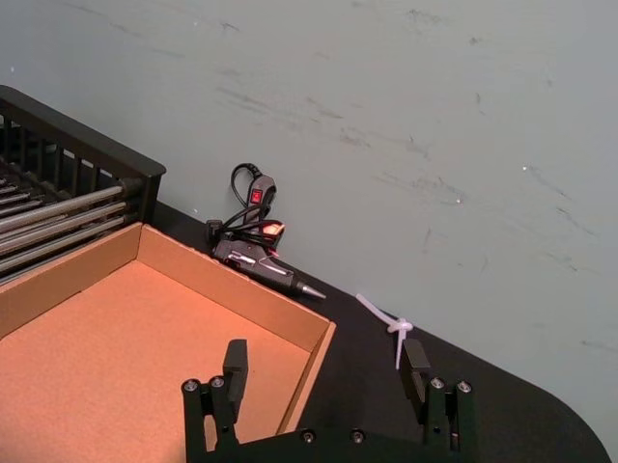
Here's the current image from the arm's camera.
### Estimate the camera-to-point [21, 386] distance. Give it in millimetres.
228

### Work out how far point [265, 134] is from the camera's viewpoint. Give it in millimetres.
403

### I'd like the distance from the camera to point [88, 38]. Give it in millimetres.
432

